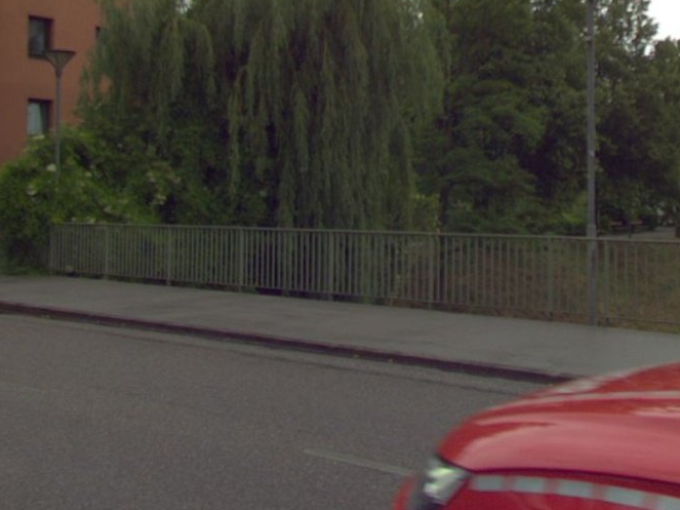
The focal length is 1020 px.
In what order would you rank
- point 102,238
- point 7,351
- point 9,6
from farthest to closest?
point 9,6, point 102,238, point 7,351

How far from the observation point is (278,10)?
21542mm

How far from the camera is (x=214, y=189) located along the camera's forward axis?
22870 millimetres

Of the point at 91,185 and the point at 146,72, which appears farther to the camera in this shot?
the point at 146,72

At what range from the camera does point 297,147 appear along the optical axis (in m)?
21.9

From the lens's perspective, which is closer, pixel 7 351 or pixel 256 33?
pixel 7 351

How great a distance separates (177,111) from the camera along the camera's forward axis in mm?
23176

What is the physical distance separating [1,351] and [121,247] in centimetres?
948

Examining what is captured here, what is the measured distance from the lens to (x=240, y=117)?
23.2 m

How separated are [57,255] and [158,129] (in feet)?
12.7

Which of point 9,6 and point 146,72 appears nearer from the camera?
point 146,72

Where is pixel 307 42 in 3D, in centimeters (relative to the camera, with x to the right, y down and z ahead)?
(-78, -466, 2291)

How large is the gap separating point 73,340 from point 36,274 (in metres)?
8.51

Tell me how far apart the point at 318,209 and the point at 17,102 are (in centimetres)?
1596

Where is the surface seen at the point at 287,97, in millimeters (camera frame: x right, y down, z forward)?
(-1203, -3418, 22849)

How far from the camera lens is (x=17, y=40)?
34.2 meters

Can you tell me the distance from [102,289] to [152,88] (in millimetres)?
6526

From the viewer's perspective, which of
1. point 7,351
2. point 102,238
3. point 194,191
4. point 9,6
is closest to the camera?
point 7,351

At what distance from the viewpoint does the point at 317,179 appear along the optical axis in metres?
22.3

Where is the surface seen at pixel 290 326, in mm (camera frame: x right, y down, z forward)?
(-606, 828, 12390)

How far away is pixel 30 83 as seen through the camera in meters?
34.6

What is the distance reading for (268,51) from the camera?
22.3 meters

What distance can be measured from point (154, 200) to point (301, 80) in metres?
4.29
